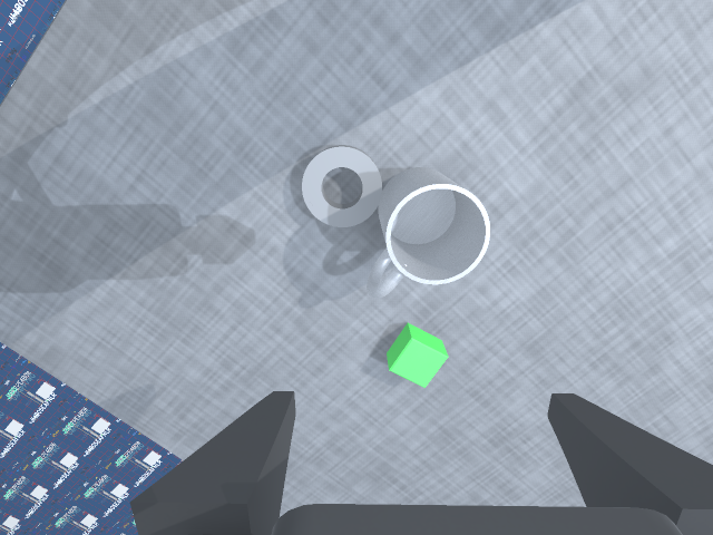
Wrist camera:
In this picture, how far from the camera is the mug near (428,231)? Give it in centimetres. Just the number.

34.5

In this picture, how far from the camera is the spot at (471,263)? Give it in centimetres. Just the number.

27.0

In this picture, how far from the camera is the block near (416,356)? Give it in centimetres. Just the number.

35.7

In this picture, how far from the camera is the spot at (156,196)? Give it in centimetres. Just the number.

33.7

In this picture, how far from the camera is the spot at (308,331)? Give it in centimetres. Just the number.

38.2

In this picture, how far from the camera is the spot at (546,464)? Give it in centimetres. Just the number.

44.0

